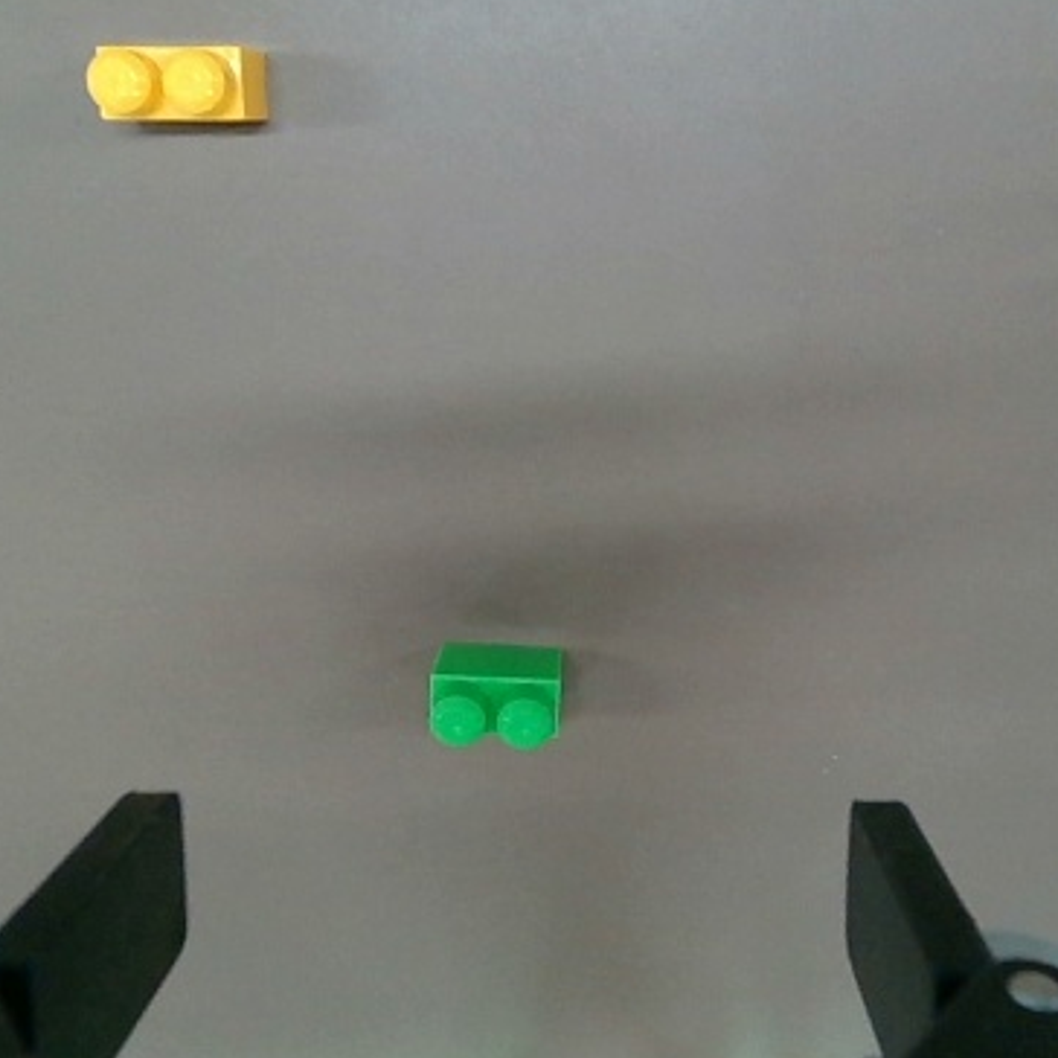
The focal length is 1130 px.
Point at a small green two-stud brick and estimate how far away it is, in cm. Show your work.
Position in the image: (504, 690)
Endpoints: (430, 693), (558, 698)
Size in pixels = √((558 − 430)² + (698 − 693)²) = 128 px
Actual size ≈ 6.1 cm
Depth = focal length × actual size / size in pixels = 1130 × 6.1 / 128 = 53.9 cm
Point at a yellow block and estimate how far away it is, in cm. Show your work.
Position in the image: (135, 79)
Endpoints: (88, 85), (265, 85)
Size in pixels = 265 − 88 = 177 px
Actual size ≈ 7.2 cm
Depth = focal length × actual size / size in pixels = 1130 × 7.2 / 177 = 46.0 cm
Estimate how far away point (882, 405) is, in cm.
54.8
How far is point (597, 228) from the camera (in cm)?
52.9
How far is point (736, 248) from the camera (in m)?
0.531
